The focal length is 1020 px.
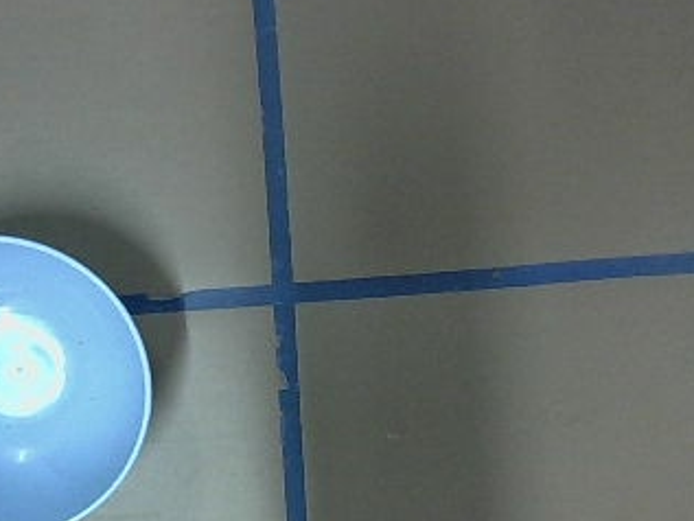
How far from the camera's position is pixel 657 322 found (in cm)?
51.2

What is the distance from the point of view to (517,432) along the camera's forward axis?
509mm

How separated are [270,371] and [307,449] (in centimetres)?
4.4

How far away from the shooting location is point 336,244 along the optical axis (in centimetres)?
49.6

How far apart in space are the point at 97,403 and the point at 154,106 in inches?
5.75

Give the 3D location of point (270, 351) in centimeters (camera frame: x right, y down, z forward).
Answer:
(-3.7, 4.4, 49.6)

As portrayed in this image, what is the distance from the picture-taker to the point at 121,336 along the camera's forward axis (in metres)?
0.469

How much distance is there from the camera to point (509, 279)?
50.4cm

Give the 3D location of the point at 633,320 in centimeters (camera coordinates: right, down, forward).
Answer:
(13.8, 3.0, 51.1)

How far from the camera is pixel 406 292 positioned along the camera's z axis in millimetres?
499

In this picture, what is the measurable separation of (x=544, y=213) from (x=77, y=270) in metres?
0.223

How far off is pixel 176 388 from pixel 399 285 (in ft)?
0.395

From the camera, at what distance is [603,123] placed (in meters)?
0.506

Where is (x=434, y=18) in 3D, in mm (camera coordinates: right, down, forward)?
(40, -113, 496)

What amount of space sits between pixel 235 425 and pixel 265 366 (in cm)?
3.3

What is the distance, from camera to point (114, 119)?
1.587 feet

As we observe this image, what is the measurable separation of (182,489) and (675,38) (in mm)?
319

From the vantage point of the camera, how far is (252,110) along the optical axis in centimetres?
49.0
